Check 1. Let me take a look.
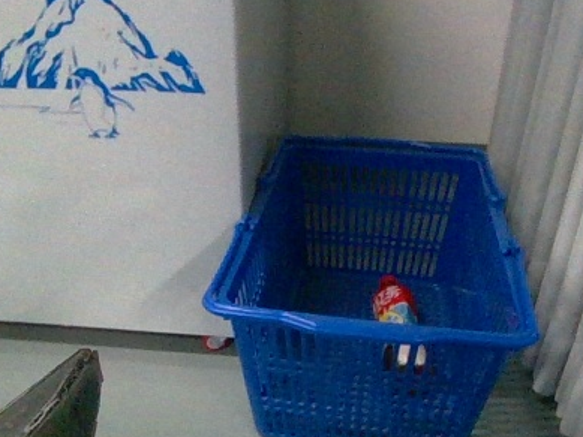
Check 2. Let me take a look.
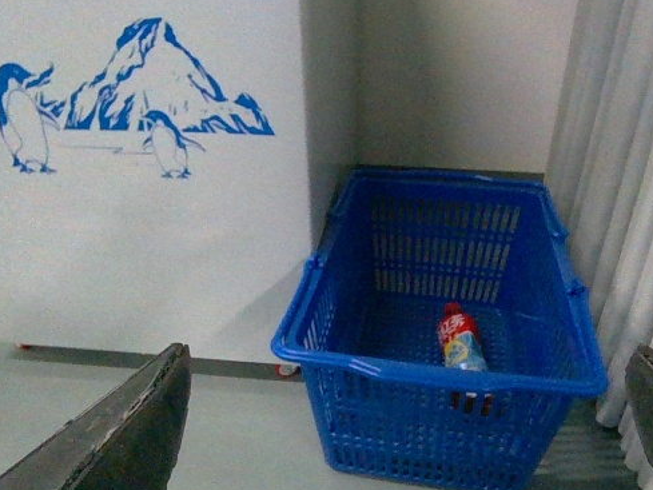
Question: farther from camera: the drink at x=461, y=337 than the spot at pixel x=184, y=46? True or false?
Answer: true

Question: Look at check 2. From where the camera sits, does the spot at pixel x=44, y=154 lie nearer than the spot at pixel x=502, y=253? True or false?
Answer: true

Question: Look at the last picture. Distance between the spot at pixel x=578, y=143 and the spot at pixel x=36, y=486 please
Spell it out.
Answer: nine hundred twenty-two millimetres

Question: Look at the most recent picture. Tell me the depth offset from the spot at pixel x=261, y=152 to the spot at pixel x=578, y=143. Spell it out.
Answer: two hundred fifteen millimetres

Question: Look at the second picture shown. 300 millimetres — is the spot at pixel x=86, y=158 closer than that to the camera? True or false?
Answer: false

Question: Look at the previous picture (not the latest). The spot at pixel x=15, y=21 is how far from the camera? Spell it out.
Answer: six hundred forty-five millimetres

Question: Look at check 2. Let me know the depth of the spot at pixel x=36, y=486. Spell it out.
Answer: sixty-eight millimetres

